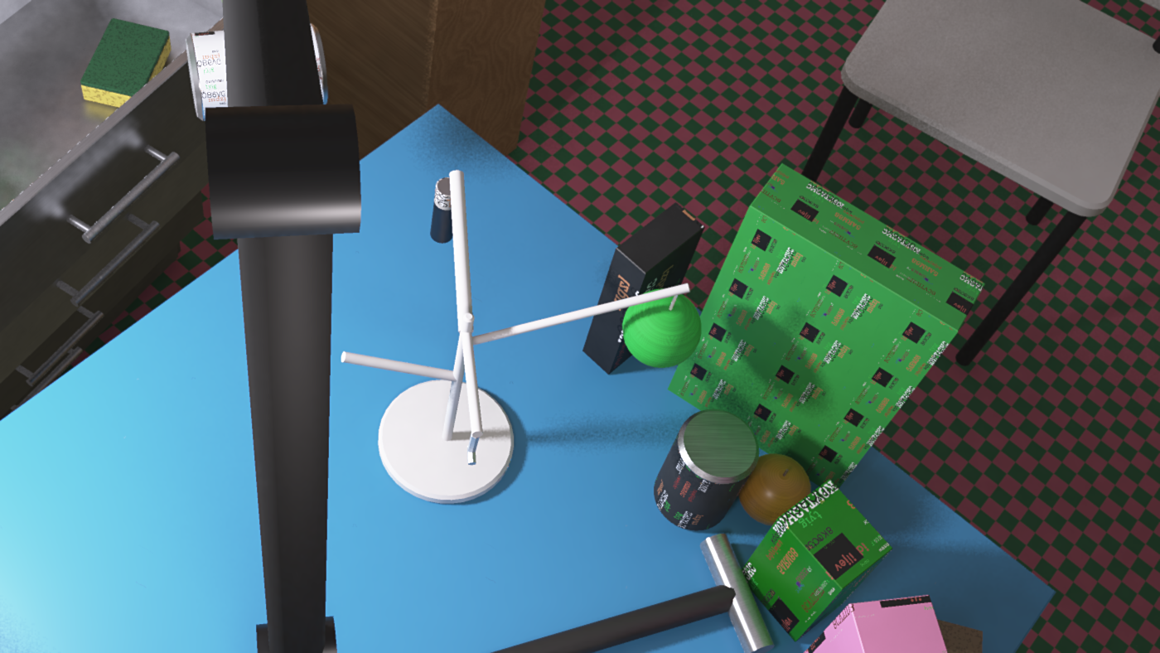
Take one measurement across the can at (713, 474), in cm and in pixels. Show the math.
Real span ≈ 7.1 cm
Endpoints: (669, 452), (741, 488)
Apparent span = √((741 − 669)² + (488 − 452)²) = 80 px
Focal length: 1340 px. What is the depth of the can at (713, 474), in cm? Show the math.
Distance = focal length × real span ÷ apparent span = 1340 × 7.1 ÷ 80 = 118.9 cm
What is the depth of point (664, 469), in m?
1.23
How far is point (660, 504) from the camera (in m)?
1.25
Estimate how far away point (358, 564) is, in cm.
118.3
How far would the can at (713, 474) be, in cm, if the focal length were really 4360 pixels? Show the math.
Distance = focal length × real span ÷ apparent span = 4360 × 7.1 ÷ 80 = 386.9 cm
